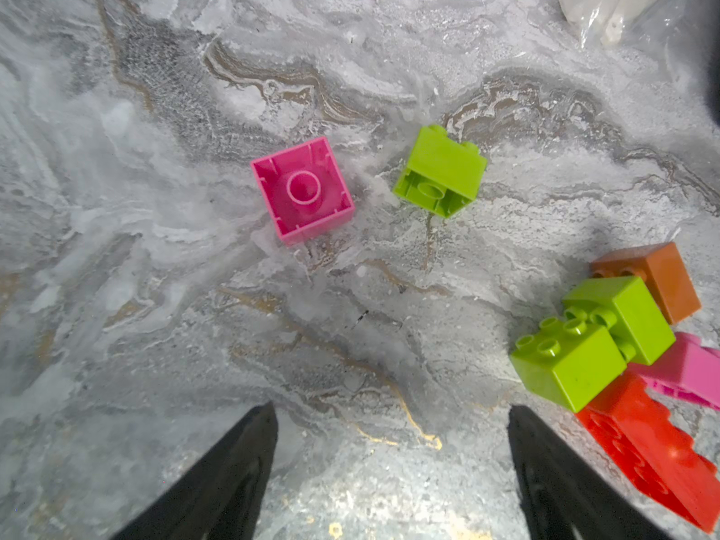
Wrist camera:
Reading this image like a line of Arabic text, which would you reach first, the magenta brick at (299, 178) or the lime brick at (615, 303)?
Answer: the lime brick
If this photo were turned upside down, would the lime brick at (615, 303) show up to the right or left of the magenta brick at (299, 178)?
Answer: left
